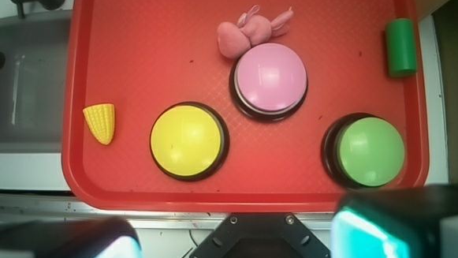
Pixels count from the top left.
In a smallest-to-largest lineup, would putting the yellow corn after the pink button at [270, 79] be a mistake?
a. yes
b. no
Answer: a
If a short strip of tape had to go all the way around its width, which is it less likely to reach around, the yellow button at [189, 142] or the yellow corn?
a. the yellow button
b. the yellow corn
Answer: a
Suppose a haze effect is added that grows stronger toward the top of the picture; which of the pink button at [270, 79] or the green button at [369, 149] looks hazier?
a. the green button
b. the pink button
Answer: b
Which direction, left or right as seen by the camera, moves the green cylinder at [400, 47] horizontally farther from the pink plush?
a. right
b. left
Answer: a
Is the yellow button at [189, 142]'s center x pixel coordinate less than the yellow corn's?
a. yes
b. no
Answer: b
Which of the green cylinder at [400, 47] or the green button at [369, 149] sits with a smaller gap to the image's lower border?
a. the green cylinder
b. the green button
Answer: b
